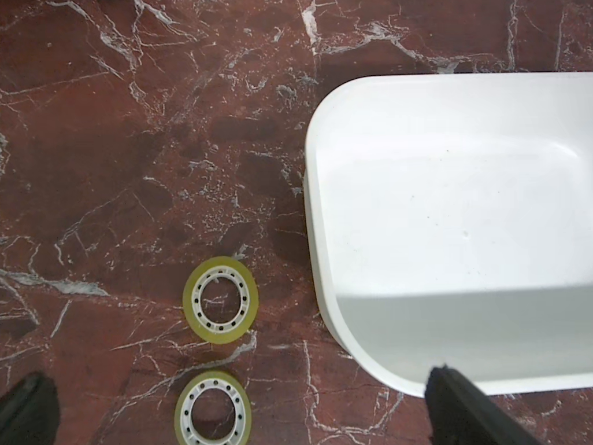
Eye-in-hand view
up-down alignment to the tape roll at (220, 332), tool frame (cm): down 9.9
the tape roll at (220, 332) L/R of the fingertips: left
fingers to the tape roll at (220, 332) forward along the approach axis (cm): 10.1
